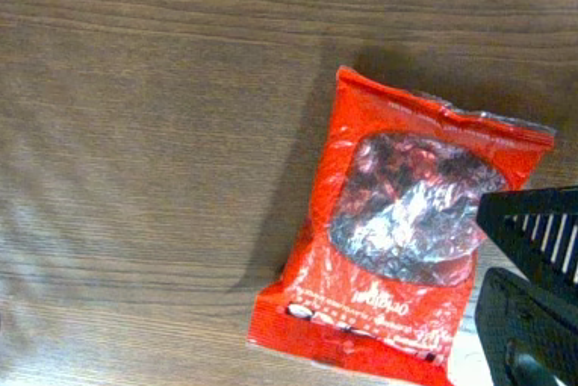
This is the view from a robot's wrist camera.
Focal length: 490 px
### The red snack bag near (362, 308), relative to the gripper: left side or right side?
Right

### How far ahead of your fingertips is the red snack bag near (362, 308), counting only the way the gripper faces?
Roughly 12.2 cm

